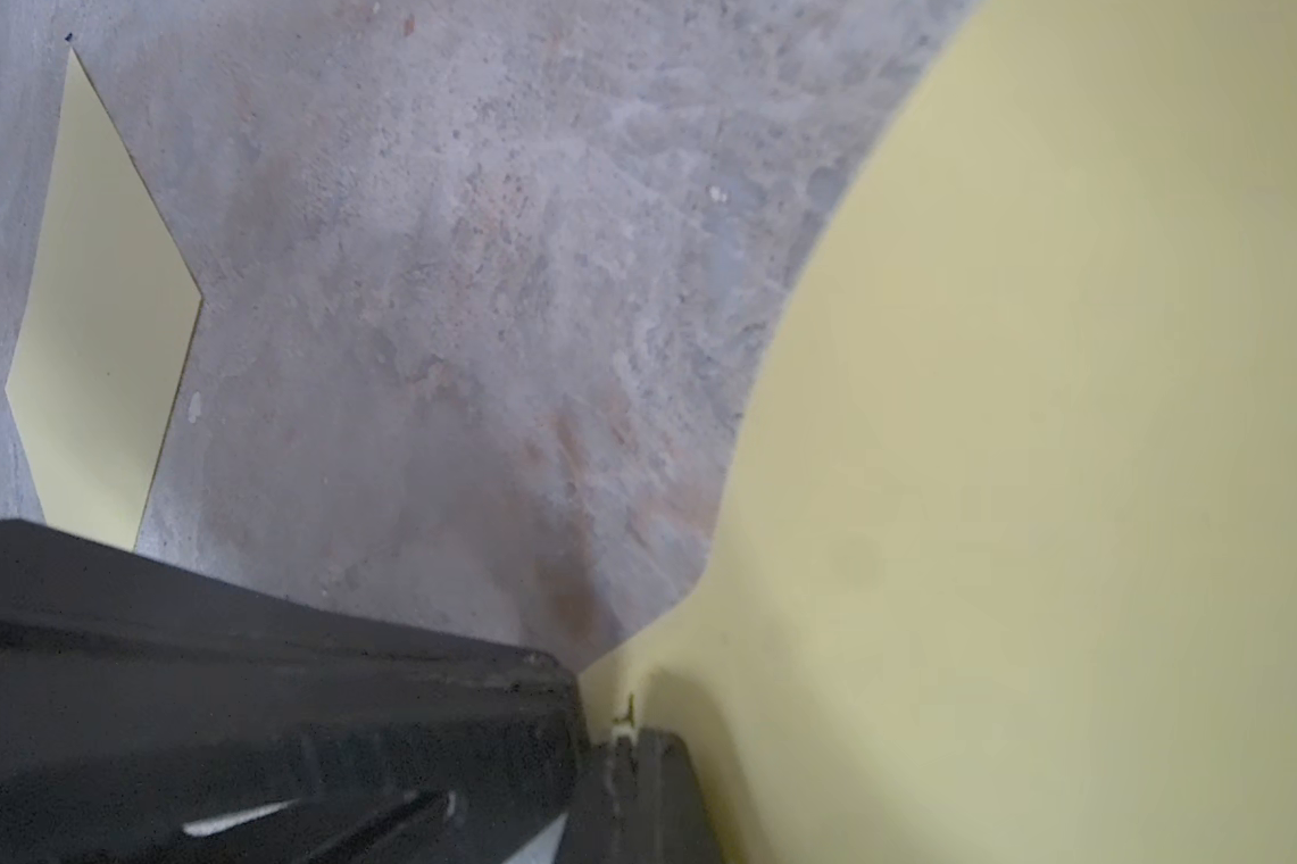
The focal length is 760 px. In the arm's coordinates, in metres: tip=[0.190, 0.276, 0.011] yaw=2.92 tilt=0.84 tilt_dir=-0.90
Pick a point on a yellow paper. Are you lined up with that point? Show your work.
Yellow paper: pixel (108, 325)
Going straight down, the gripper lands at: (663, 754)
Offset right in the image ~ -0.227 m
Offset up in the image ~ 0.056 m
Image right, in the arm's axes = (cos(yaw), sin(yaw)) = (cos(2.92), sin(2.92)) = (-0.976, 0.220)
Image up, in the arm's axes = (-sin(yaw), cos(yaw)) = (-0.220, -0.976)
Move = offset right * image right + offset up * image up = -0.227 * (-0.976, 0.220) + 0.056 * (-0.220, -0.976) = (0.209, -0.105) m
New position = tip + move = (0.190, 0.276) + (0.209, -0.105) = (0.399, 0.171) m
Distance to move = sqrt(0.209**2 + (-0.105)**2) = 0.234 m
Lined up (within 0.02 m)? 0.234 >= 0.02, so no
